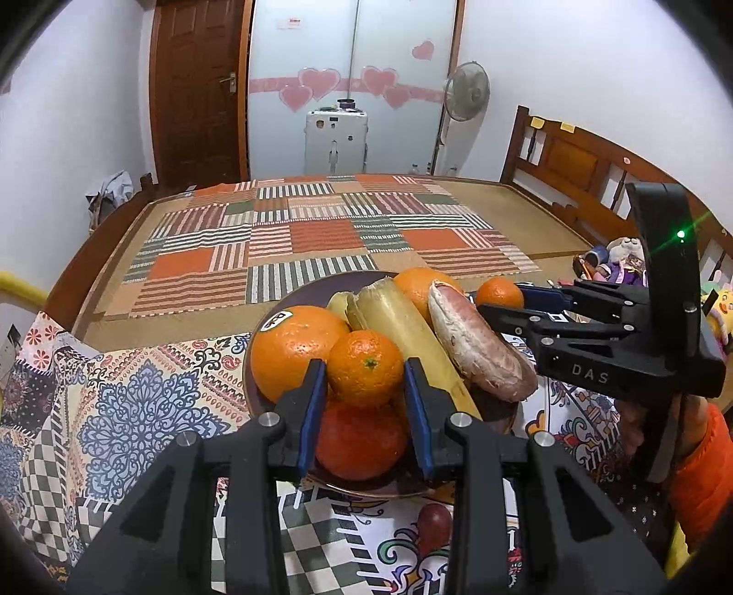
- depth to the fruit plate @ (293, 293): 234 millimetres
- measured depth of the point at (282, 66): 1327 millimetres
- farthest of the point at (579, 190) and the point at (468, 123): the point at (468, 123)
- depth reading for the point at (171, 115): 1601 millimetres
